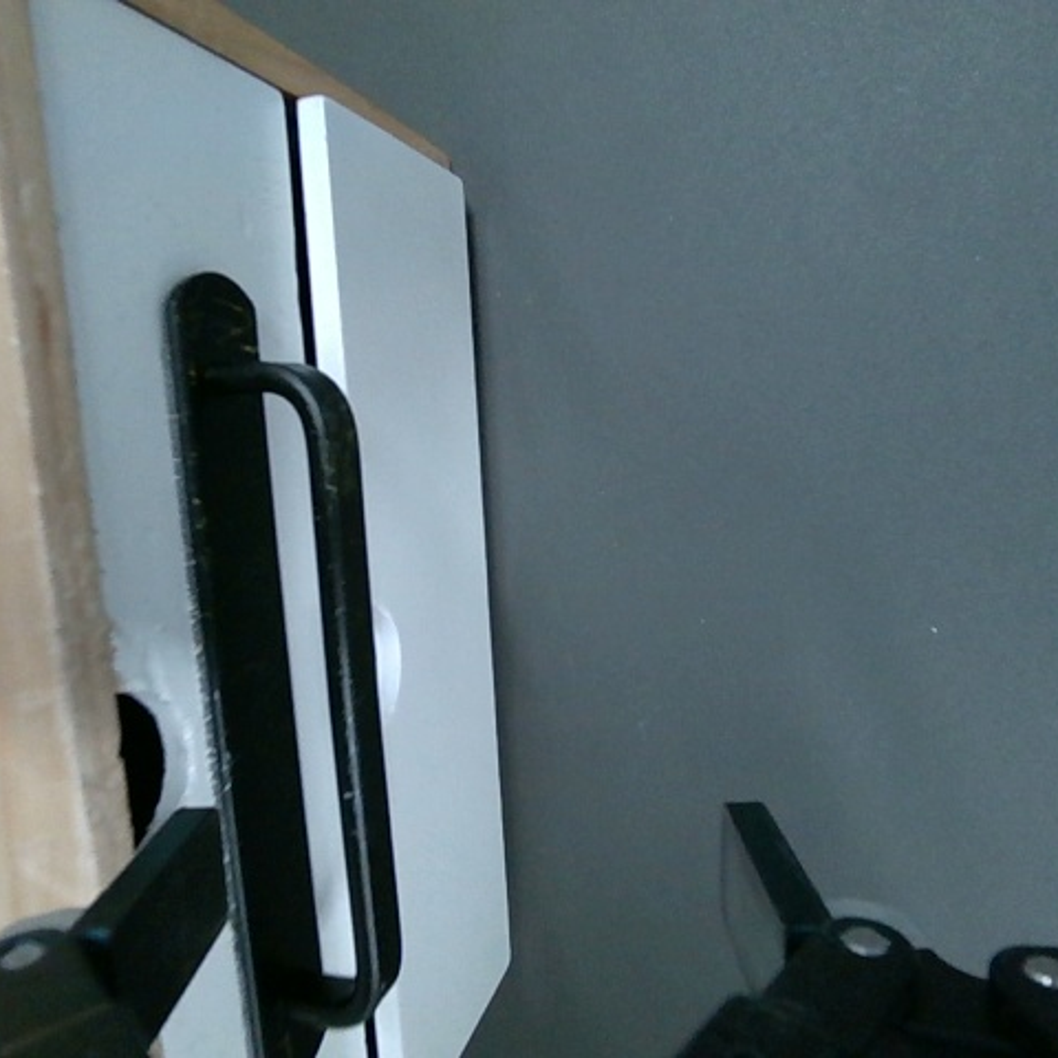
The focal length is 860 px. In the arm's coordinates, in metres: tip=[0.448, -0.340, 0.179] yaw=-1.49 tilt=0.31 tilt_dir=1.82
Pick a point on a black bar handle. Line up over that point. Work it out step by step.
Black bar handle: at (351, 684)
Spot straight below the gripper: (646, 629)
Gap right in the image ≈ -0.039 m
Gap up in the image ≈ 0.025 m (as if seen from straight overhead; perspective puts the point's pixel below the landing spot)
Image right, in the arm's axes = (cos(yaw), sin(yaw)) = (cos(-1.49), sin(-1.49)) = (0.081, -0.997)
Image up, in the arm's axes = (-sin(yaw), cos(yaw)) = (0.997, 0.081)
Move = gap right × image right + gap up × image up = -0.039 × (0.081, -0.997) + 0.025 × (0.997, 0.081) = (0.022, 0.041) m
Goal = tip + move = (0.448, -0.340) + (0.022, 0.041) = (0.470, -0.299) m
Distance to move = √(0.022² + 0.041²) = 0.047 m
Lined up to begin with (within 0.02 m)? 0.047 ≥ 0.02, so no
